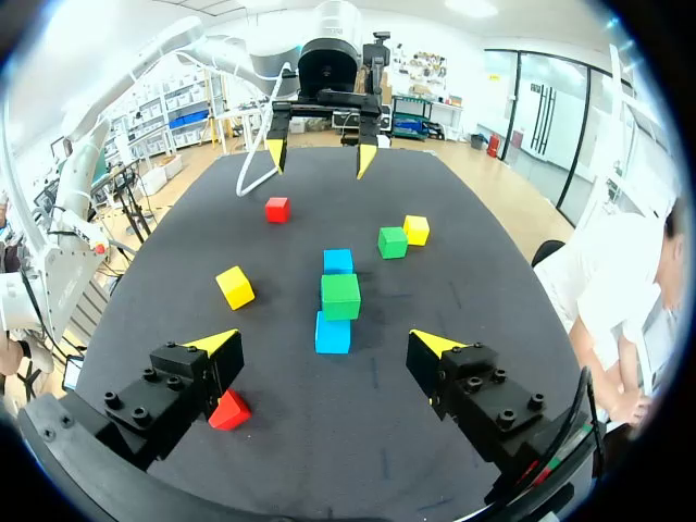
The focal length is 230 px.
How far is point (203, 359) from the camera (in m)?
0.07
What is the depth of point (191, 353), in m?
0.07
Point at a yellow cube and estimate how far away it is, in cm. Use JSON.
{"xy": [233, 282], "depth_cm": 22.5}
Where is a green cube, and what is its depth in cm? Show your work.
Pixel: (339, 288)
Edge pixels: (339, 274), (342, 318)
Size in the image = sqrt((342 - 339)**2 + (318 - 274)**2) = 44 px
Physical size ~ 3.7 cm
Distance from the camera = focal length * physical size / size in the image = 230 * 3.7 / 44 = 19.3 cm
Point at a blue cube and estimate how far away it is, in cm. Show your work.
Pixel: (332, 334)
Edge pixels: (315, 332), (349, 332)
Size in the image = 349 - 315 = 34 px
Physical size ~ 2.9 cm
Distance from the camera = focal length * physical size / size in the image = 230 * 2.9 / 34 = 19.6 cm
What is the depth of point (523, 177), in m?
2.73
